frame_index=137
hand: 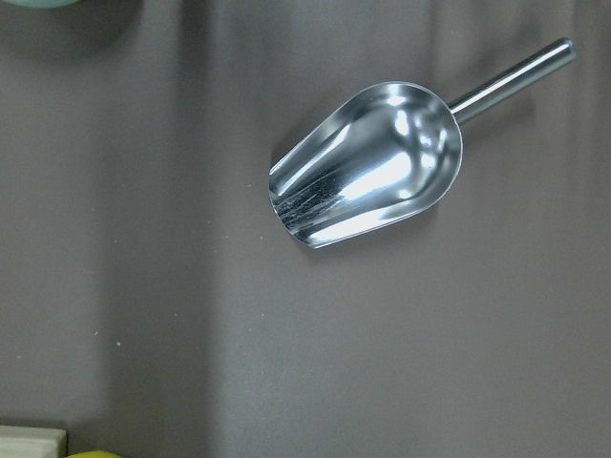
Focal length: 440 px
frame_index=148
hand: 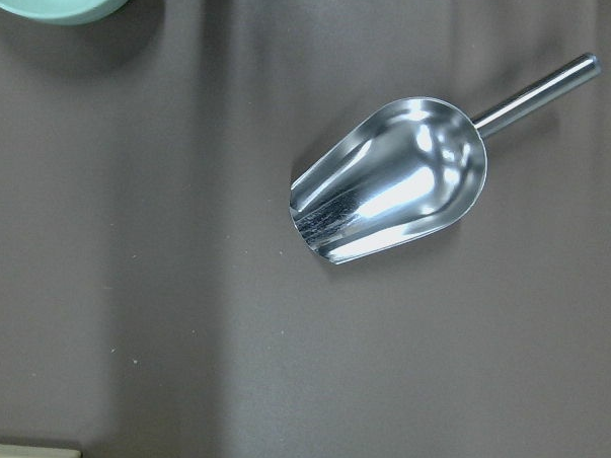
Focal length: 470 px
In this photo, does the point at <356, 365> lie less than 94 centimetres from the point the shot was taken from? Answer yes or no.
Yes.
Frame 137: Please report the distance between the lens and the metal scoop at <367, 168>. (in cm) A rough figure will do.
~33 centimetres.
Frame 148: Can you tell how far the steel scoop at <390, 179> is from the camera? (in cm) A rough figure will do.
~35 centimetres.
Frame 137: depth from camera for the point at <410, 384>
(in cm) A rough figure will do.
~37 centimetres.
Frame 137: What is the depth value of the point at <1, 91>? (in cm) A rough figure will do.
~34 centimetres.
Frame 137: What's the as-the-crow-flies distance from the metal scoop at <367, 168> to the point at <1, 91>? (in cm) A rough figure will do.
~29 centimetres.
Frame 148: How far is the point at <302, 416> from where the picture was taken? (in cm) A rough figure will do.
~38 centimetres.
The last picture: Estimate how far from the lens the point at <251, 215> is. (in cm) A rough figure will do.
~37 centimetres.
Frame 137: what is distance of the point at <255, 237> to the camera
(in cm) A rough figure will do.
~36 centimetres.
